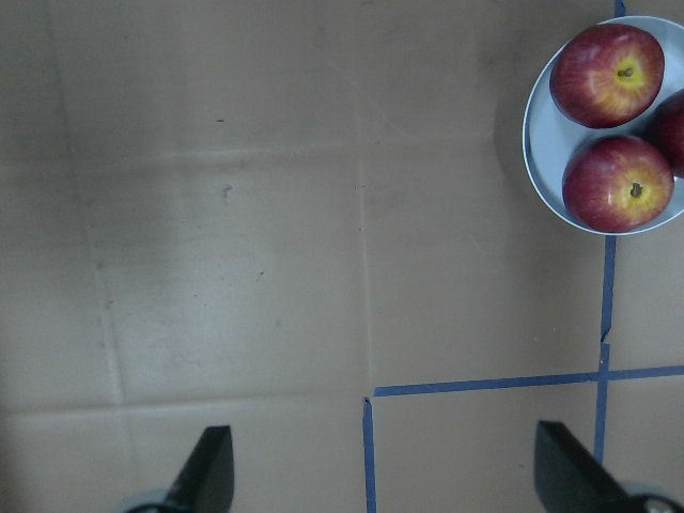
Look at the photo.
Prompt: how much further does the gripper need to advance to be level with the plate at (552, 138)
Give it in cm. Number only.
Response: 29.0

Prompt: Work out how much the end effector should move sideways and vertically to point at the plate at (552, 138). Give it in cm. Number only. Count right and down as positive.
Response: [17.1, -13.7]

